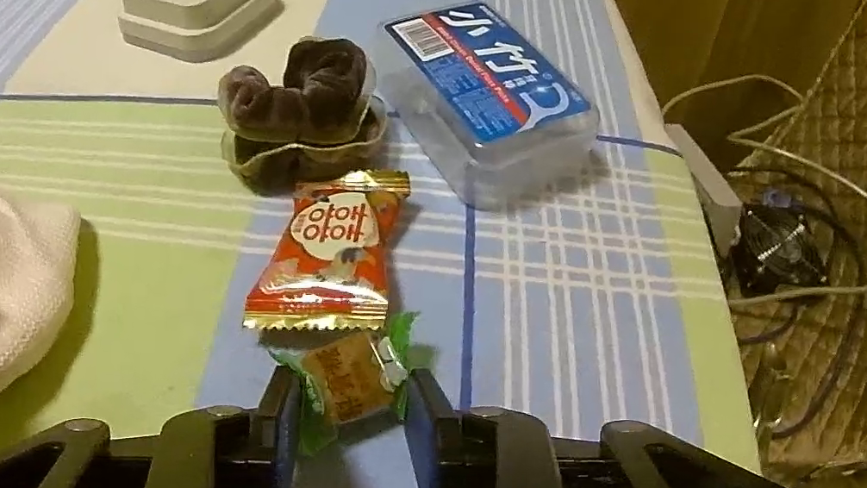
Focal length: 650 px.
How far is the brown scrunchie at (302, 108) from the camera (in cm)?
23.4
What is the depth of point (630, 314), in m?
0.195
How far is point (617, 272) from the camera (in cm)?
20.7
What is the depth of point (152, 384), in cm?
18.0
